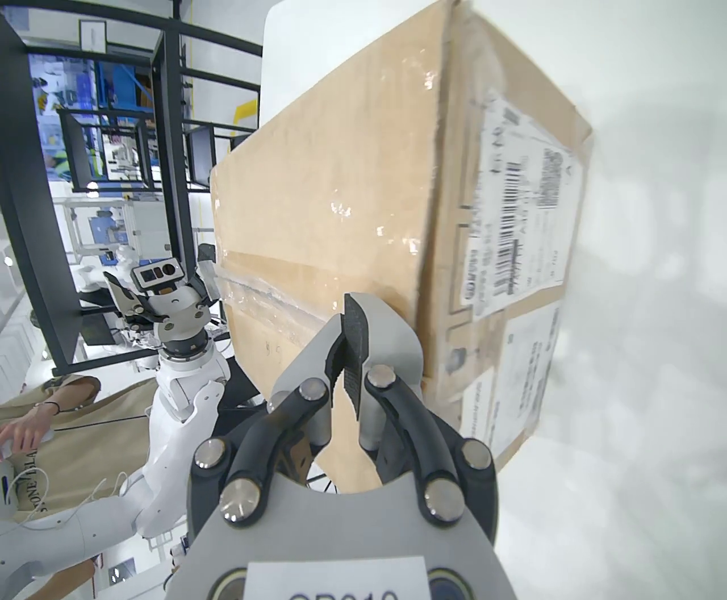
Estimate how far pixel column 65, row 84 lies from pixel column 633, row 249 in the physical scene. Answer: 3.779 m or so.
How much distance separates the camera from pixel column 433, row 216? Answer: Roughly 0.109 m.
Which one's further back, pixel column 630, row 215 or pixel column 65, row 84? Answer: It would be pixel column 65, row 84.
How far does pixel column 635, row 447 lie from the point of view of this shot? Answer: Roughly 0.174 m from the viewpoint.
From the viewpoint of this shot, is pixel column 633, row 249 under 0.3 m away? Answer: yep
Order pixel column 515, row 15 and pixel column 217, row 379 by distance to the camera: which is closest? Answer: Pixel column 515, row 15 is nearer the lens.
